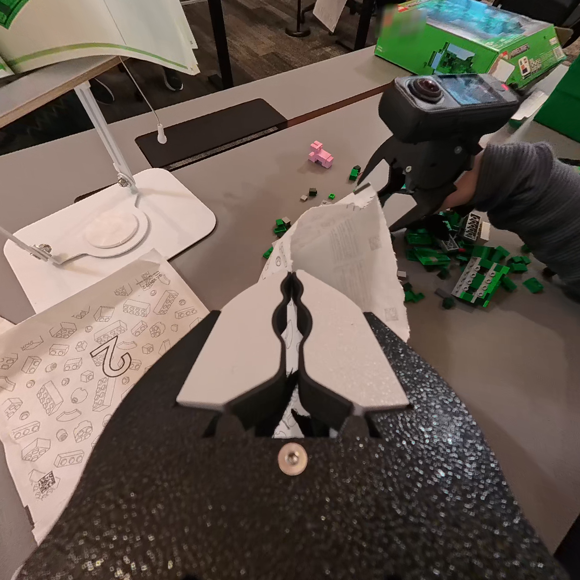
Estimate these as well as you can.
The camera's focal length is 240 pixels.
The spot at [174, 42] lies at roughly 23 cm from the camera.
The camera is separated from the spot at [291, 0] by 279 cm.
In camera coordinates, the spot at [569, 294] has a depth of 30 cm.
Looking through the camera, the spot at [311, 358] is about 8 cm away.
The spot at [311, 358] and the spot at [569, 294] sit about 40 cm from each other.
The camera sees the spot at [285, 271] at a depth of 12 cm.
